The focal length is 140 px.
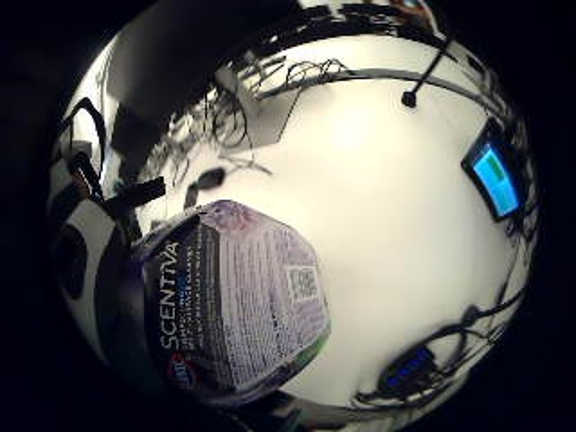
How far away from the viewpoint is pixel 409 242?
0.469 ft

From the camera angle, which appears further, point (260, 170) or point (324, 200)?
point (260, 170)

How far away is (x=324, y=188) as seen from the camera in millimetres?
217

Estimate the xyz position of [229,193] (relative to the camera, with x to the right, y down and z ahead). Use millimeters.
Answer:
(-154, -36, 314)

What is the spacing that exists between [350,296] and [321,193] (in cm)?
16.0

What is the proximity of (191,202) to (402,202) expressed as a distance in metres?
0.547

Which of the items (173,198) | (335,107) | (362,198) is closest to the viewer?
(362,198)

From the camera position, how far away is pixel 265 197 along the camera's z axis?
263 millimetres

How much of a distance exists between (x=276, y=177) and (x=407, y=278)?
0.276 metres

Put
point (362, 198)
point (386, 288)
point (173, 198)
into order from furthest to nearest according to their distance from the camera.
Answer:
point (173, 198)
point (362, 198)
point (386, 288)

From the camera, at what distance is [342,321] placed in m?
0.147

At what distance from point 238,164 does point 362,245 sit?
331 mm

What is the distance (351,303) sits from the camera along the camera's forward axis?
15.1cm

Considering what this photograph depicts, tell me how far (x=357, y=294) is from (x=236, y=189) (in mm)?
312

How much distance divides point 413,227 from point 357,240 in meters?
0.083

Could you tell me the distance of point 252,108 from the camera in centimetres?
33.0

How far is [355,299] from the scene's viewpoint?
151 millimetres

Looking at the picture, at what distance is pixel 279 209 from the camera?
0.790 feet

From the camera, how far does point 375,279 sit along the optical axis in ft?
0.490

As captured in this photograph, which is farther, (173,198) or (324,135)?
(173,198)

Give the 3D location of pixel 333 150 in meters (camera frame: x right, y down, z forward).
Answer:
(0.076, -0.105, 0.230)

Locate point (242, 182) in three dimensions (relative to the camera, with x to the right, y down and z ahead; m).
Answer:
(-0.118, -0.060, 0.305)

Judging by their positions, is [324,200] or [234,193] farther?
[234,193]
